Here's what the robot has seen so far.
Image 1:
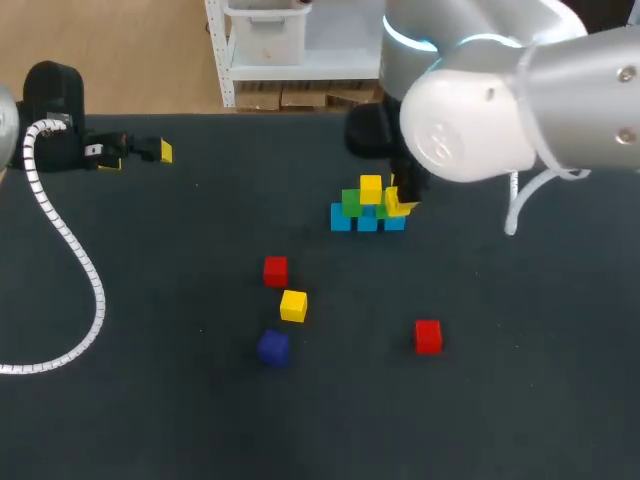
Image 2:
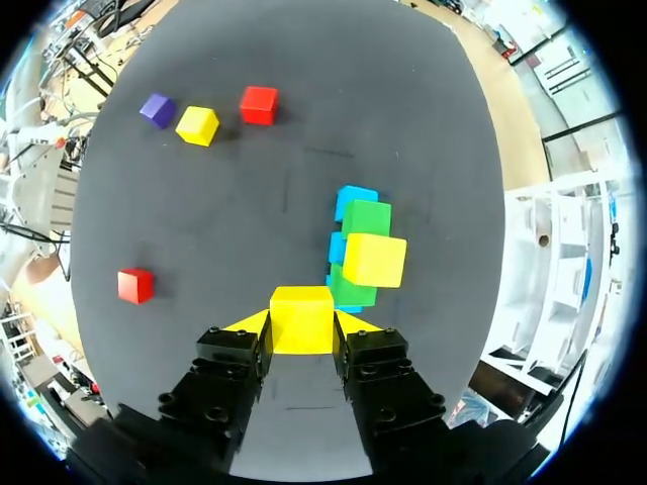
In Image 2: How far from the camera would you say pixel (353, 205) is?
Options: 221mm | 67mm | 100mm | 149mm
149mm
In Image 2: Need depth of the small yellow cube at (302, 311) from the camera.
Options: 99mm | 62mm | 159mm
99mm
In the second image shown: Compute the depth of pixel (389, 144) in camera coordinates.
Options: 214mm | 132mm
214mm
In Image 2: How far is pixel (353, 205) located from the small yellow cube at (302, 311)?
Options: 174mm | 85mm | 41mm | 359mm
85mm
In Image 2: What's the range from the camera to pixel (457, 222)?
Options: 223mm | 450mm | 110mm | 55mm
223mm
